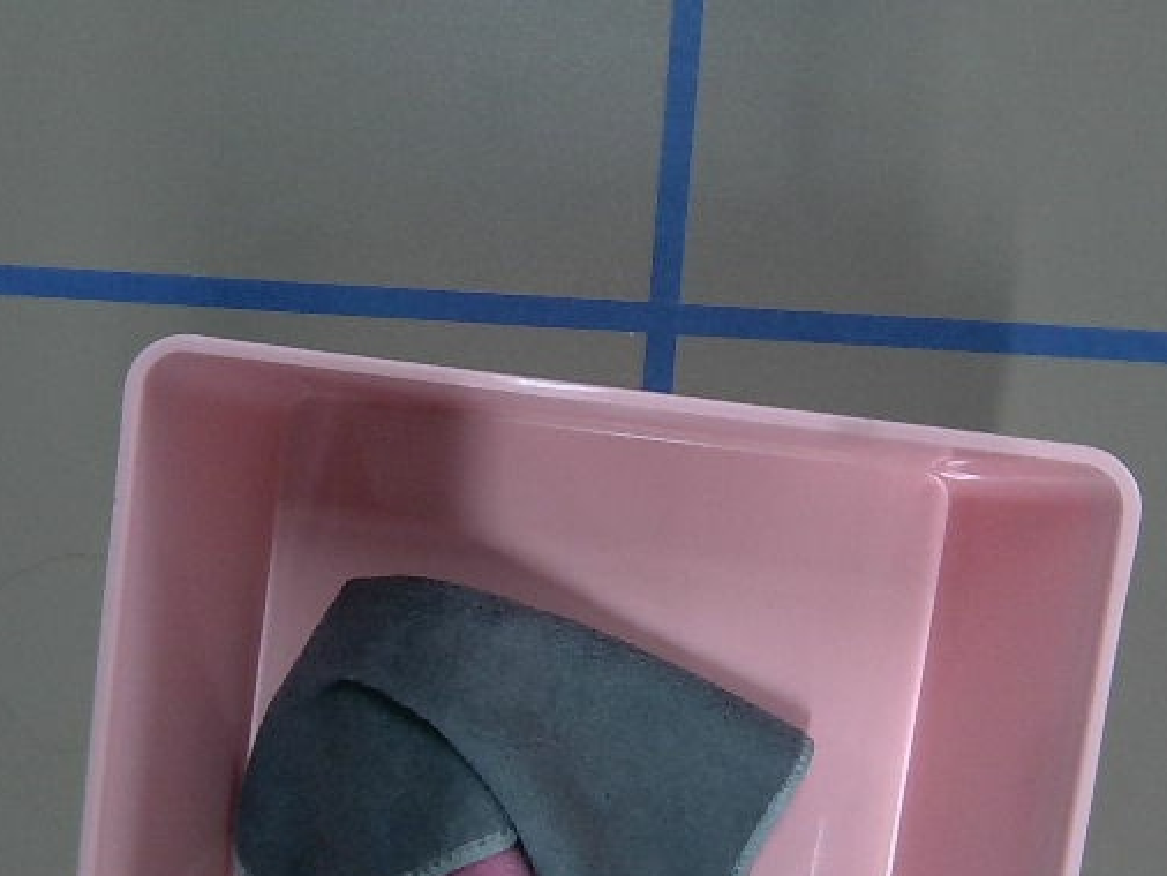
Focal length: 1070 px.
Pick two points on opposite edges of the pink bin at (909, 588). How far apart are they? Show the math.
True size: about 24.5 cm
Opposite edges: (97, 690), (1088, 787)
Apparent size = sqrt((1088 - 97)^2 + (787 - 690)^2) = 996 px
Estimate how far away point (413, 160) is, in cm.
35.4
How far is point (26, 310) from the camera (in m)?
0.36
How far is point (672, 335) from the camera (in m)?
0.35
